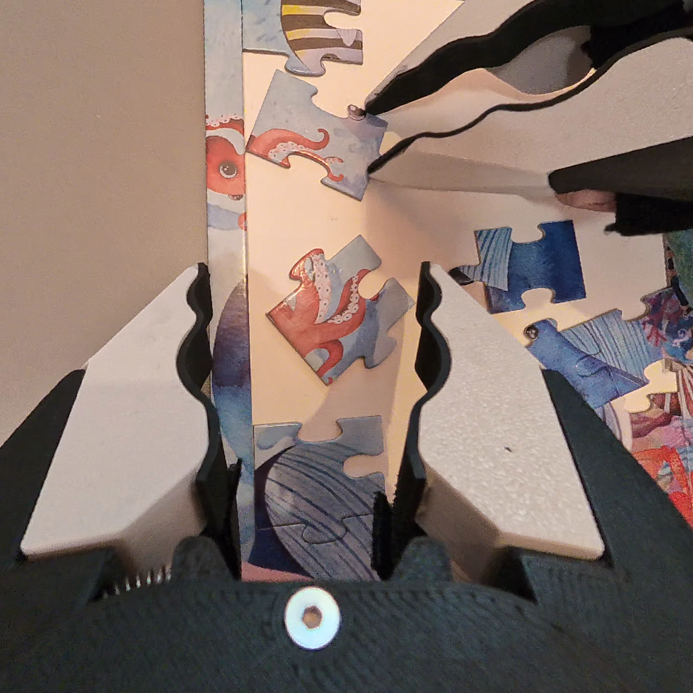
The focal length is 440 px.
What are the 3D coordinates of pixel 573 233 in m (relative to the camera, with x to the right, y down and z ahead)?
(0.096, -0.050, 0.193)

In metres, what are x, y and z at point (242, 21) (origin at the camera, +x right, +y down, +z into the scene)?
(-0.039, -0.121, 0.151)

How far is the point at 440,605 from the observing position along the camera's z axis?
54mm

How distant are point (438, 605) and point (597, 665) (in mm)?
16

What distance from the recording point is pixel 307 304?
0.158 m

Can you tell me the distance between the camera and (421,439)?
0.077m

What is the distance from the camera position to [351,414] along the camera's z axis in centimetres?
16.3

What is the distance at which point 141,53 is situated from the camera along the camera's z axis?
0.141 meters

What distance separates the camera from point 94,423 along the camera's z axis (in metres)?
0.076

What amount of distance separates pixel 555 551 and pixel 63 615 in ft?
0.208

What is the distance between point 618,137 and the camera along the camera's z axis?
0.365ft

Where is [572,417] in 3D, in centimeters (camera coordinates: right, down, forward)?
(4.0, 1.2, 8.4)

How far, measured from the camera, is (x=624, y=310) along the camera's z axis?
200 millimetres

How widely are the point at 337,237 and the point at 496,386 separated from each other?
94mm

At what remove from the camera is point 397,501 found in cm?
15.6

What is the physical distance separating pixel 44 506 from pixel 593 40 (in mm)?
188
